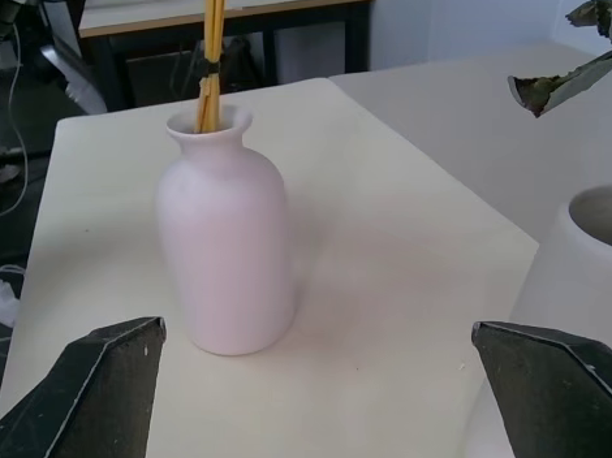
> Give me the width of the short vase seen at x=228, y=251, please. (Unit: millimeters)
73 mm
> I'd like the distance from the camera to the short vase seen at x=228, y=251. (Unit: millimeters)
275 mm
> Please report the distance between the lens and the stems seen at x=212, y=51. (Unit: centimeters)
24.9 cm
